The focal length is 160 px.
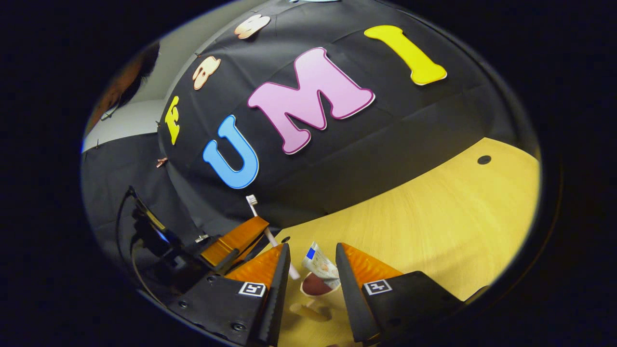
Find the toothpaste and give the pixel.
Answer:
(319, 265)

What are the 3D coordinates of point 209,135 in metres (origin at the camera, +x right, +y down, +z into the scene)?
(-0.452, -0.222, 0.583)

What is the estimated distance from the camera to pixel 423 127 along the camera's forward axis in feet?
1.187

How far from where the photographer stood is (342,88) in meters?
0.387

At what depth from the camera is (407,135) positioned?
0.397 m

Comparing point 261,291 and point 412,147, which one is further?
point 412,147

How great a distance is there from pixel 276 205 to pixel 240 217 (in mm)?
281

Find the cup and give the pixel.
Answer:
[318,285]

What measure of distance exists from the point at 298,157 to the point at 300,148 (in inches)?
1.57

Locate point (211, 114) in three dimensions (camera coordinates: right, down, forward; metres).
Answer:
(-0.430, -0.320, 0.538)

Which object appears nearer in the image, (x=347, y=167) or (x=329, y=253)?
(x=329, y=253)

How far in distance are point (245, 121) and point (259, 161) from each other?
0.614ft

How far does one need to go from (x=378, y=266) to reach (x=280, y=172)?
1.757 ft

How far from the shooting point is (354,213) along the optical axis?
1.689ft

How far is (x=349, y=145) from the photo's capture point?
0.472 meters

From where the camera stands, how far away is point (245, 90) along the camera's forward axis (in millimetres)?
459

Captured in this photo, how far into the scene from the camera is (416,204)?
334 mm

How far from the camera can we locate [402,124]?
38.5cm

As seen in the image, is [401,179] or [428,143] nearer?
[428,143]
